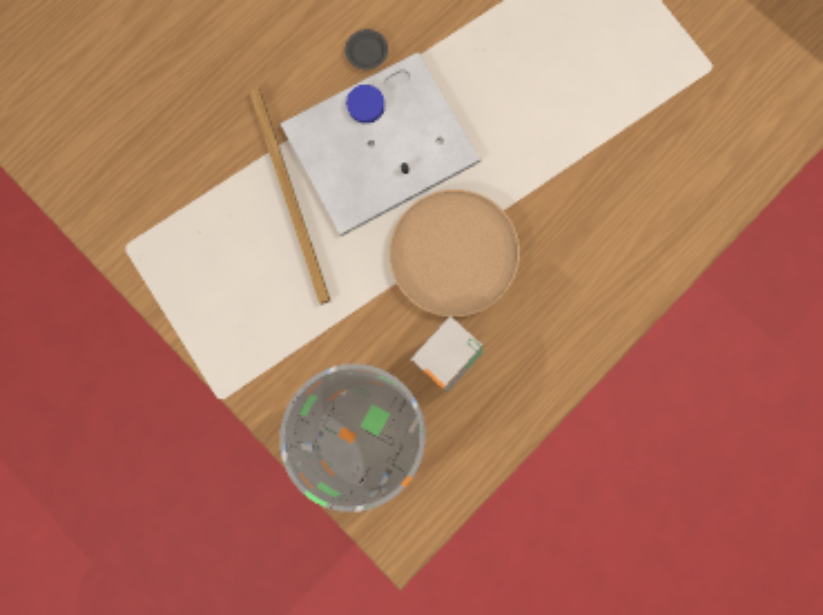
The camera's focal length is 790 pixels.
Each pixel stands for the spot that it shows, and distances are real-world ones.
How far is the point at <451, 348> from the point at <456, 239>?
Approximately 6.5 inches.

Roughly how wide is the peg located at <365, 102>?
Approximately 1.7 inches.

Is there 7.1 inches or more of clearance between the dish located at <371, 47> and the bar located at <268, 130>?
No.

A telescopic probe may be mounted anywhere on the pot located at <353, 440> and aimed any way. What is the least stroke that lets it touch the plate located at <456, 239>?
Approximately 3.4 inches.

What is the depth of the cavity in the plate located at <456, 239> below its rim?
Approximately 0.5 inches.

